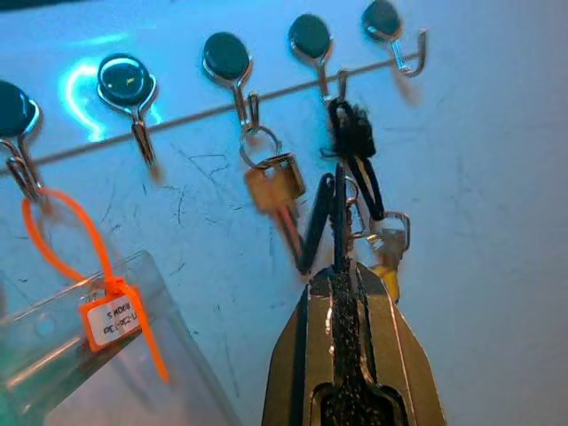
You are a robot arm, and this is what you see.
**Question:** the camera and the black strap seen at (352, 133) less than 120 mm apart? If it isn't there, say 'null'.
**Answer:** nope

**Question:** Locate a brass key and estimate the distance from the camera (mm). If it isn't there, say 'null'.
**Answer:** (277, 190), 154 mm

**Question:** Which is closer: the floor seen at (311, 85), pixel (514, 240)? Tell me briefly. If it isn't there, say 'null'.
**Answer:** null

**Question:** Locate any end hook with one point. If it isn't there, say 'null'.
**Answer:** (399, 59)

